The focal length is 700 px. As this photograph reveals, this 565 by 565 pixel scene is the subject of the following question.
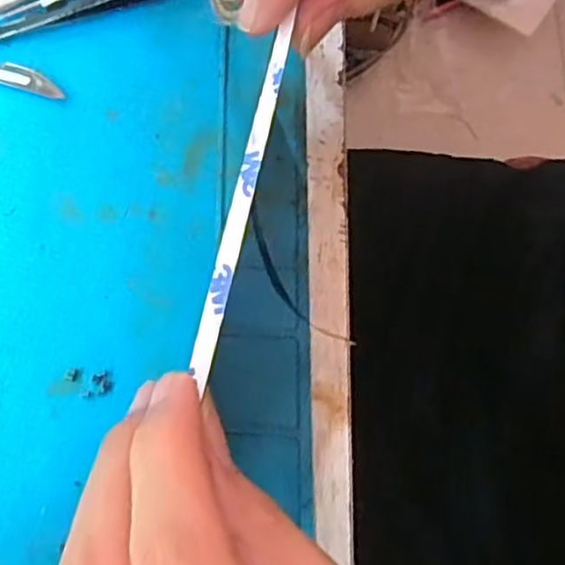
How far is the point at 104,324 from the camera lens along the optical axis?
0.250 metres

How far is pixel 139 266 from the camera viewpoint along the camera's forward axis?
254 mm

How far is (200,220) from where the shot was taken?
25.7cm

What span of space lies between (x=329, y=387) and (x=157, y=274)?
0.071 metres

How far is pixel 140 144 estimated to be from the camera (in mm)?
262

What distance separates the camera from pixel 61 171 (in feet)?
0.844

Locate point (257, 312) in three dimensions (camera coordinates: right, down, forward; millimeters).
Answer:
(-10, 9, 257)

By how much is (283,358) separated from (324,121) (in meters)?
0.091

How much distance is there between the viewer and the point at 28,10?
10.27 inches

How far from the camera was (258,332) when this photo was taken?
256mm

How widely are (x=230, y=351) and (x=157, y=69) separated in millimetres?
111

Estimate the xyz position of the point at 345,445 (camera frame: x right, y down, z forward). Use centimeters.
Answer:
(1.9, 5.1, 25.4)

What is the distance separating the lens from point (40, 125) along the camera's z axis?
0.847 ft

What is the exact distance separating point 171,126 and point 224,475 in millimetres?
138

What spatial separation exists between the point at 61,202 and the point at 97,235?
0.019 m

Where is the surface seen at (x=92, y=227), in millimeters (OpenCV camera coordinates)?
(-71, -21, 255)

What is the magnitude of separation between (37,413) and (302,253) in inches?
4.23

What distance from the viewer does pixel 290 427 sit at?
0.815 ft
